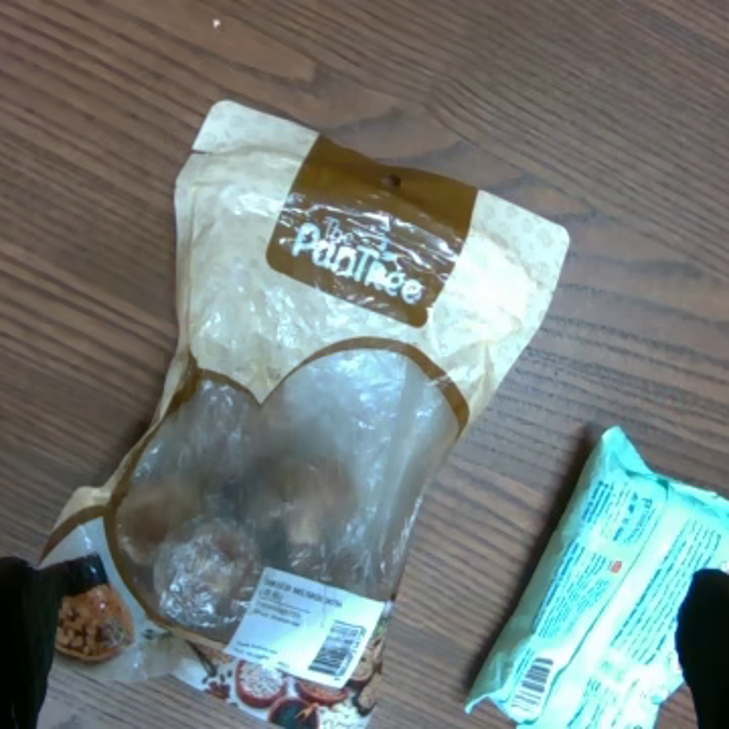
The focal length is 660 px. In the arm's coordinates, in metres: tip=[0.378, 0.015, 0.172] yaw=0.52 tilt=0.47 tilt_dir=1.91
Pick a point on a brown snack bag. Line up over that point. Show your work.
Brown snack bag: pixel (369, 274)
Spot straight below the gripper: (320, 459)
Offset right in the picture ≈ 0.018 m
Offset up in the picture ≈ 0.069 m
Picture right, in the arm's axes = (cos(yaw), sin(yaw)) = (cos(0.52), sin(0.52)) = (0.868, 0.497)
Picture up, in the arm's axes = (-sin(yaw), cos(yaw)) = (-0.497, 0.868)
Move = offset right × picture right + offset up × picture up = 0.018 × (0.868, 0.497) + 0.069 × (-0.497, 0.868) = (-0.019, 0.069) m
Goal = tip + move = (0.378, 0.015) + (-0.019, 0.069) = (0.359, 0.084) m
Distance to move = √((-0.019)² + 0.069²) = 0.072 m
Already lined up (within 0.02 m)? 0.072 ≥ 0.02, so no
